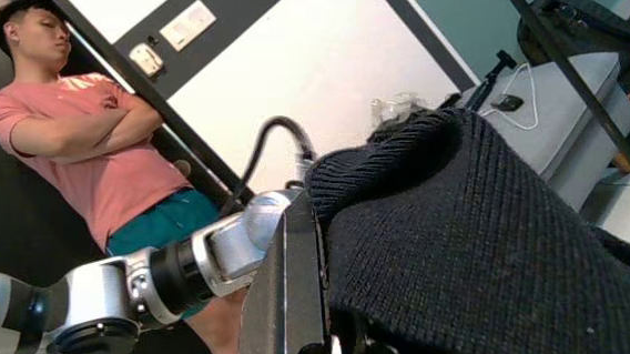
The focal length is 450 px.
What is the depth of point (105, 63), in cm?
133.5
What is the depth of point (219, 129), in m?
1.37
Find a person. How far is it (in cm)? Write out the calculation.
Pixel: (98, 162)
Endpoints: (42, 177), (128, 93)
Span in pixels = √((128 − 42)² + (177 − 93)²) = 120 px
Actual span ≈ 32.9 cm
Depth = focal length × actual span / span in pixels = 450 × 32.9 / 120 = 123.4 cm
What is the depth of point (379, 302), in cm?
6.2
